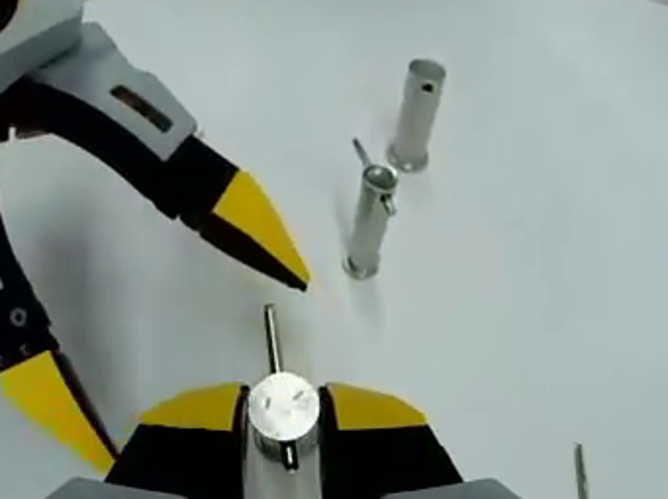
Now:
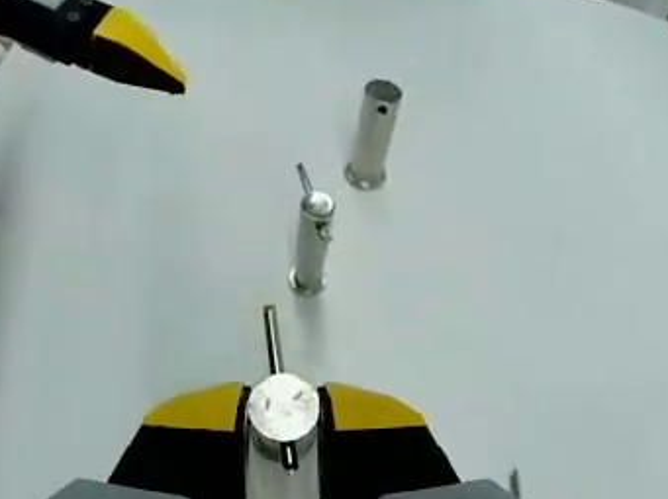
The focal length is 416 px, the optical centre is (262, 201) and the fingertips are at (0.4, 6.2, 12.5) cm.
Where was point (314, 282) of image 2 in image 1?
[369, 264]
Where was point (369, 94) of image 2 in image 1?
[413, 72]
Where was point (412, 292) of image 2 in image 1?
[464, 272]
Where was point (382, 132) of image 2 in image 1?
[426, 111]
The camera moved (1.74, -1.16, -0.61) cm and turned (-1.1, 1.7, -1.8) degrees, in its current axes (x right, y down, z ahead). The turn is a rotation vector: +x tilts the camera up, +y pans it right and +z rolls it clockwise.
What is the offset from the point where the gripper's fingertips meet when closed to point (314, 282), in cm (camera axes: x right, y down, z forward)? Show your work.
Same point in image 1: (369, 264)
Lens distortion: small
Corrected for the turn = (369, 264) rotated by (1.1, -1.7, 1.8) degrees = (354, 259)
Shift in x = 354 - 314 = 40 px
Pixels from centre = 354 - 262 = 92 px
Depth = (focal length * move right - pixels from centre * move ahead) / shift = (416 * 1.74 - 92 * (-0.61)) / 40 = (723.84 - (-56.12)) / 40 = 779.96 / 40 = 19.5 cm
Right of the camera = (x - centre x) * depth / focal length = (314 - 262) * 19.5 / 416 = 2.4 cm
Down from the camera = (y - centre y) * depth / focal length = (282 - 201) * 19.5 / 416 = 3.8 cm
Offset = (right, down, depth) - fingertips = (2.4, 3.8, 19.5) - (0.4, 6.2, 12.5) = (2.0, -2.4, 7.0) cm
Would closing now pinch that exact spot? no
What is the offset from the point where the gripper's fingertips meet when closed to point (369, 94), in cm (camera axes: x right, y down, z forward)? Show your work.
Same point in image 1: (413, 72)
Lens distortion: too large to triangulate
Estimated depth ≈ 19.5 cm
Right of the camera ≈ 5.2 cm
Down from the camera ≈ -5.3 cm
Offset = (right, down, depth) - fingertips = (5.2, -5.3, 19.5) - (0.4, 6.2, 12.5) = (4.8, -11.5, 7.0) cm
Would closing now pinch that exact spot? no
